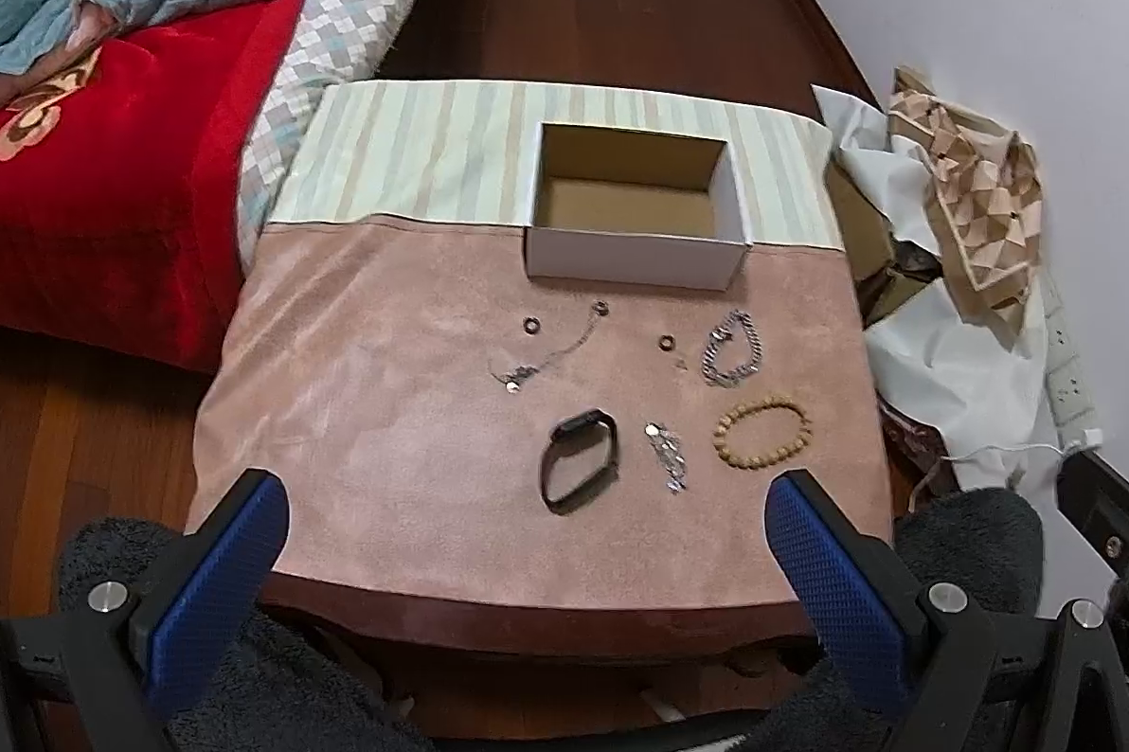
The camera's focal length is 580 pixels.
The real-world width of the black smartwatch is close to 5.7cm.
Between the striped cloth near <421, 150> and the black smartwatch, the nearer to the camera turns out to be the black smartwatch.
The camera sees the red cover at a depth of 51.4cm.
